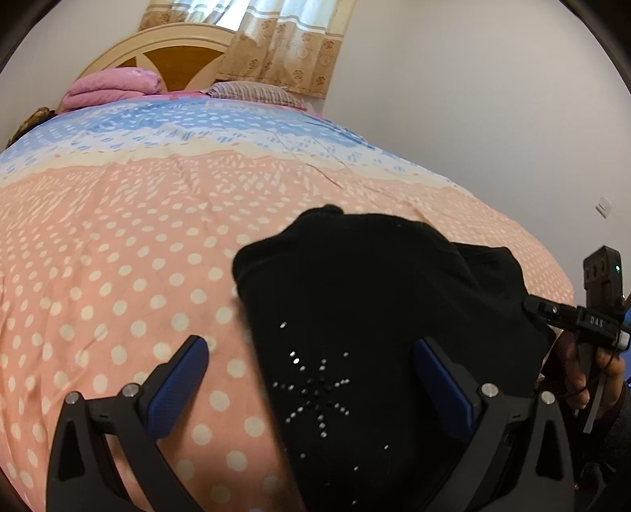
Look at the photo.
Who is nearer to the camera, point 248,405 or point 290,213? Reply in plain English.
Of point 248,405 and point 290,213, the lower depth value goes to point 248,405.
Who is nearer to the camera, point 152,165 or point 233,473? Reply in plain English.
Of point 152,165 and point 233,473, the lower depth value goes to point 233,473.
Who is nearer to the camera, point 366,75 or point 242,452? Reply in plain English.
Of point 366,75 and point 242,452, the lower depth value goes to point 242,452.
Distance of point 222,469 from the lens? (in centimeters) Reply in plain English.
The image puts point 222,469 at a depth of 6.0 cm.
